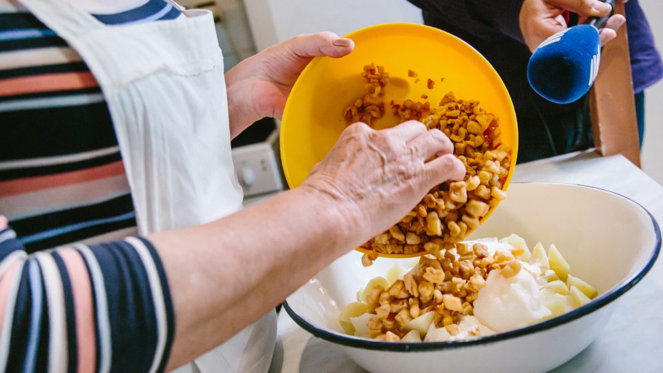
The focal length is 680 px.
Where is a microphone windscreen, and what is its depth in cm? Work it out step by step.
Pixel: (565, 64)
Edge pixels: (540, 94), (595, 28)
Span in the image = sqrt((595 - 540)^2 + (94 - 28)^2) = 86 px
Physical span: about 8.6 cm
Distance = focal length * physical span / span in the image = 680 * 8.6 / 86 = 68.0 cm
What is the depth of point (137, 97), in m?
0.56
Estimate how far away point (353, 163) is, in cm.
54.7
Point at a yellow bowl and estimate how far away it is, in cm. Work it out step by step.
Pixel: (396, 59)
Edge pixels: (282, 119), (489, 65)
Span in the image = sqrt((489 - 282)^2 + (119 - 65)^2) = 214 px
Physical span: about 22.7 cm
Distance = focal length * physical span / span in the image = 680 * 22.7 / 214 = 72.1 cm
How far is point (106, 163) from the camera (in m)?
0.56
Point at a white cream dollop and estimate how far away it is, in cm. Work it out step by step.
Pixel: (510, 302)
Edge pixels: (474, 306), (541, 299)
Span in the image = sqrt((541 - 474)^2 + (306 - 299)^2) = 67 px
Physical span: about 6.3 cm
Distance = focal length * physical span / span in the image = 680 * 6.3 / 67 = 63.9 cm
